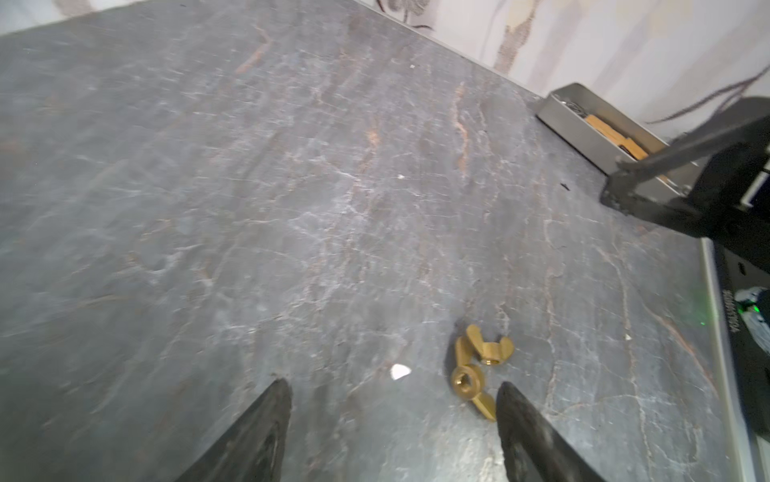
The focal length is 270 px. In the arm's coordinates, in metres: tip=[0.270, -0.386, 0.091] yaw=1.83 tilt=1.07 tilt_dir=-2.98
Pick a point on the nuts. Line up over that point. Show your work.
Nuts: at (475, 372)
Going straight down, the gripper lands at: (368, 407)
Offset right in the picture ≈ 0.062 m
Offset up in the picture ≈ 0.017 m
Picture right, in the arm's axes = (cos(yaw), sin(yaw)) = (cos(1.83), sin(1.83)) = (-0.256, 0.967)
Picture up, in the arm's axes = (-sin(yaw), cos(yaw)) = (-0.967, -0.256)
Move = offset right * picture right + offset up * picture up = 0.062 * (-0.256, 0.967) + 0.017 * (-0.967, -0.256) = (-0.032, 0.056) m
New position = tip + move = (0.270, -0.386) + (-0.032, 0.056) = (0.238, -0.330) m
Distance to move = sqrt((-0.032)^2 + 0.056^2) = 0.064 m
Lined up already (within 0.02 m)? 0.064 >= 0.02, so no
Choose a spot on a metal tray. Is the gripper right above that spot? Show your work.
Metal tray: at (579, 124)
Going straight down, the gripper lands at: (368, 407)
Offset right in the picture ≈ 0.239 m
Offset up in the picture ≈ 0.276 m
Picture right, in the arm's axes = (cos(yaw), sin(yaw)) = (cos(1.83), sin(1.83)) = (-0.256, 0.967)
Picture up, in the arm's axes = (-sin(yaw), cos(yaw)) = (-0.967, -0.256)
Move = offset right * picture right + offset up * picture up = 0.239 * (-0.256, 0.967) + 0.276 * (-0.967, -0.256) = (-0.328, 0.160) m
New position = tip + move = (0.270, -0.386) + (-0.328, 0.160) = (-0.058, -0.226) m
Distance to move = sqrt((-0.328)^2 + 0.160^2) = 0.365 m
Lined up (within 0.02 m)? 0.365 >= 0.02, so no
